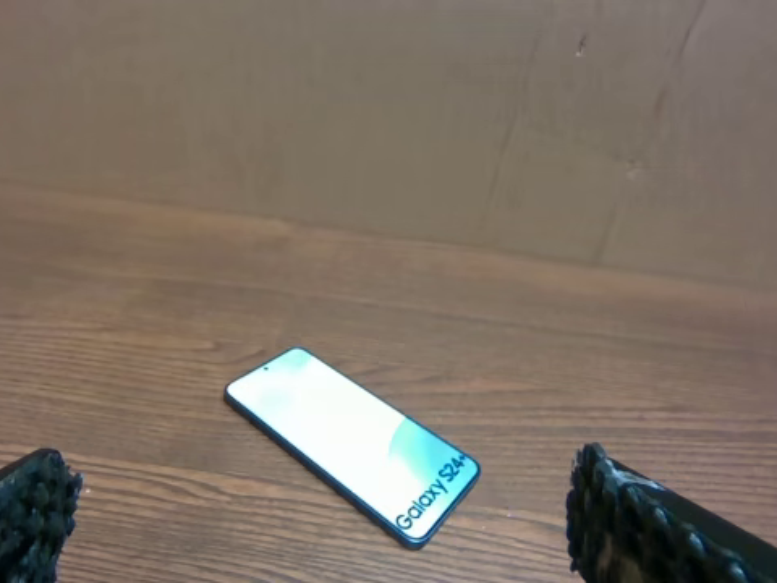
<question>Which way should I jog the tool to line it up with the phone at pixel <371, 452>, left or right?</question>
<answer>Easy: right.</answer>
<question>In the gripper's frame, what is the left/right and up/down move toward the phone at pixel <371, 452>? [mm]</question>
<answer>The gripper should go 26 mm right and 153 mm down.</answer>
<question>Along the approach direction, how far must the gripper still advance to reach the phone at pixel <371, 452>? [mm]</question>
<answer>170 mm more.</answer>
